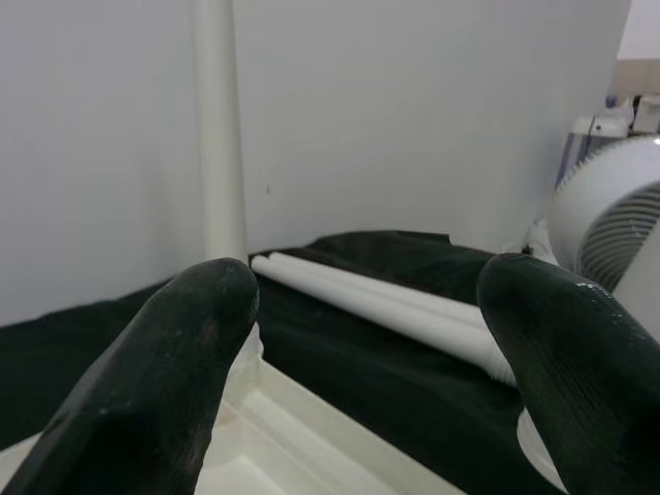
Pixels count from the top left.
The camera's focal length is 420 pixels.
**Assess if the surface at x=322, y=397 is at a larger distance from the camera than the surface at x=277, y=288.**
no

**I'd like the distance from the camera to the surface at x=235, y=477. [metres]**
0.297 m

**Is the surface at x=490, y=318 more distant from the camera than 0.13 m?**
no

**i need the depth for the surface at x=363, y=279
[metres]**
0.504 m

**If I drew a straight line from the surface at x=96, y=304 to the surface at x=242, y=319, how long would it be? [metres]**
0.484 m

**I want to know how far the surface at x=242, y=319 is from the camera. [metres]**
0.088 m

